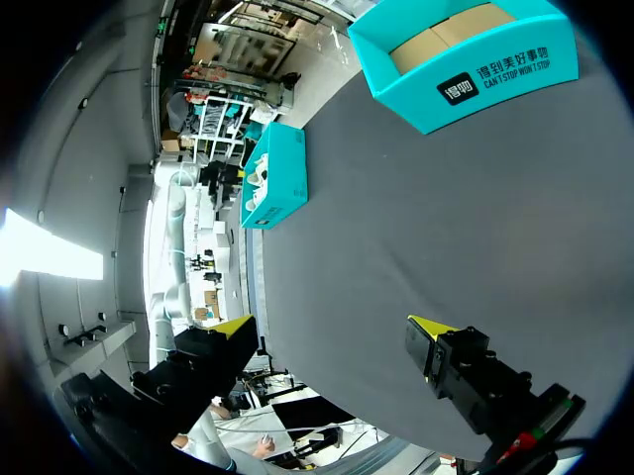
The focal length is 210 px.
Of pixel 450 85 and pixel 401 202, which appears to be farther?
pixel 401 202

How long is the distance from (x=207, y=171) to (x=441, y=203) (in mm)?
812

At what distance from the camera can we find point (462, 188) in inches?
10.74

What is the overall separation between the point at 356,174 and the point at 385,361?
0.428 meters

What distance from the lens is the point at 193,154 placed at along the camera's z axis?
388.7 centimetres

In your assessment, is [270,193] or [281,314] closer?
[270,193]

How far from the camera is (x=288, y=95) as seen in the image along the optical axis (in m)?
2.761

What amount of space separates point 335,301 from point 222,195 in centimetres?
351.8

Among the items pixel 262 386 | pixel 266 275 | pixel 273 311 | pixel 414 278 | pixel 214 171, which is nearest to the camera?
pixel 414 278

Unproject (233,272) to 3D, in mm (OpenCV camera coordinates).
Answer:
(-929, 273, 1777)

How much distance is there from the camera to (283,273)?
31.24 inches

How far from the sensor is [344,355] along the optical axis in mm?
489

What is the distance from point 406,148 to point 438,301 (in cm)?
28.6

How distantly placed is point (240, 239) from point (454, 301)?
1555 mm

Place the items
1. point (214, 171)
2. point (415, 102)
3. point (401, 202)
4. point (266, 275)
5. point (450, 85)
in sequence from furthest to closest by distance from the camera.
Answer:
point (266, 275), point (214, 171), point (401, 202), point (415, 102), point (450, 85)

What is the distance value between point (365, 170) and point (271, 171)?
0.299m

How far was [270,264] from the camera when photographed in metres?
0.919

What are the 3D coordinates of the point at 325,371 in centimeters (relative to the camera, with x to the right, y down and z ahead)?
(-2.3, 39.7, 55.7)

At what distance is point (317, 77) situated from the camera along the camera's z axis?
2209mm

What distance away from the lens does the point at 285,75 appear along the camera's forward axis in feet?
8.894

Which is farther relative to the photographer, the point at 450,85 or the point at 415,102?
the point at 415,102

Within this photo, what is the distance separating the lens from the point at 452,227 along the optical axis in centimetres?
29.0

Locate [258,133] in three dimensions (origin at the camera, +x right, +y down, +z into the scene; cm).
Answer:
(-146.2, -216.4, 347.6)
